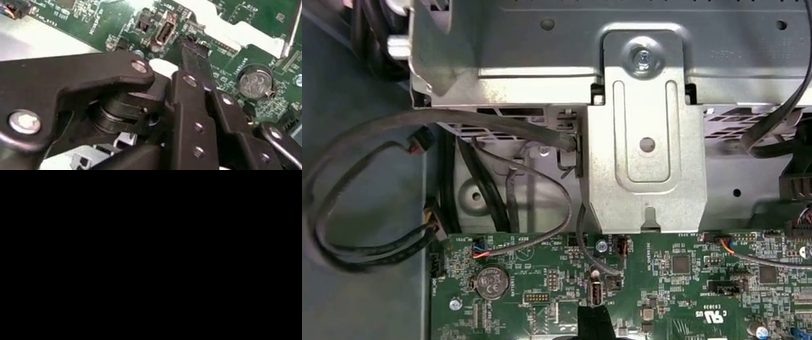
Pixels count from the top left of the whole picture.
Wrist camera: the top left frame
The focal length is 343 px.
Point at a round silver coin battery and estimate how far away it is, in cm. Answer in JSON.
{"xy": [255, 82], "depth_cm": 20.6}
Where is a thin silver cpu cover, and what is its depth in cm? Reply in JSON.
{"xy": [224, 30], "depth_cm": 14.0}
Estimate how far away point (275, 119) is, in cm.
22.5
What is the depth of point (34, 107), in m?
0.08
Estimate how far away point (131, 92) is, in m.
0.11
